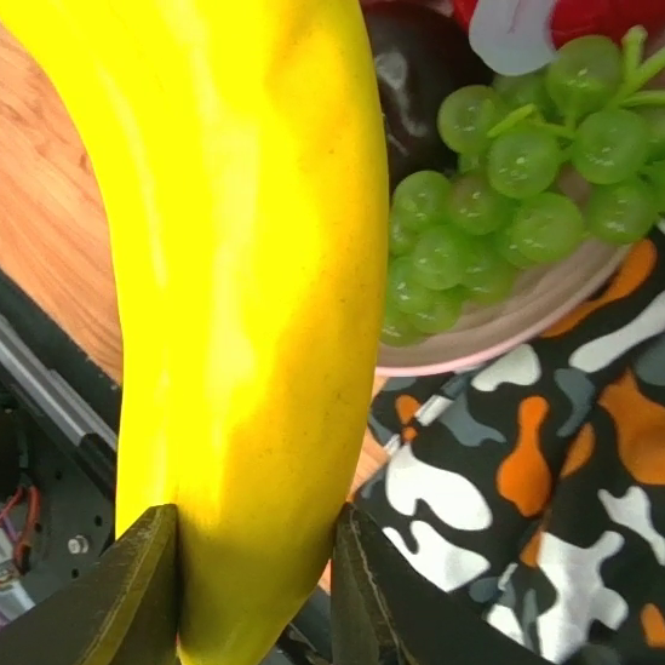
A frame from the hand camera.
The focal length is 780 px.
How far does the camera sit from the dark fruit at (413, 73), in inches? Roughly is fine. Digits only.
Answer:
9
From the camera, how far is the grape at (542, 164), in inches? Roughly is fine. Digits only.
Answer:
8
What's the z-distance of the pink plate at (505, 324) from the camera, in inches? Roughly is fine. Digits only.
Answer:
10
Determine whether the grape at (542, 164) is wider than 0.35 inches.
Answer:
Yes
